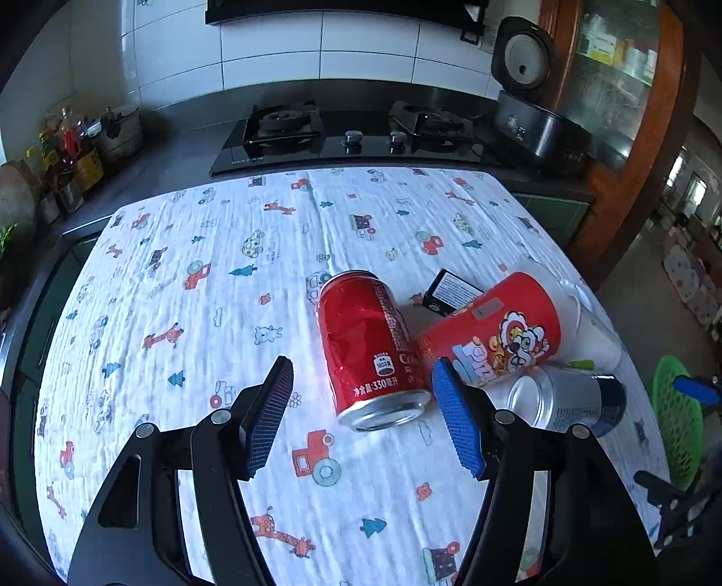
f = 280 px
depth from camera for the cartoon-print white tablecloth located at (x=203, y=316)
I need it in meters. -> approximately 0.245 meters
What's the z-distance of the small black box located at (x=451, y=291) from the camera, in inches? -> approximately 10.3 inches
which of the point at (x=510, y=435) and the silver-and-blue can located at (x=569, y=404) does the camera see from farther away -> the silver-and-blue can located at (x=569, y=404)
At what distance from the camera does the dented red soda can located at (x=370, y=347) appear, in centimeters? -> approximately 17.0 centimeters
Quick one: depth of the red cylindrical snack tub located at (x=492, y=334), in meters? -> approximately 0.170 meters
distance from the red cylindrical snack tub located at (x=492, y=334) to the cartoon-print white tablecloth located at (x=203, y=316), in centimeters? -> approximately 25.6 centimeters
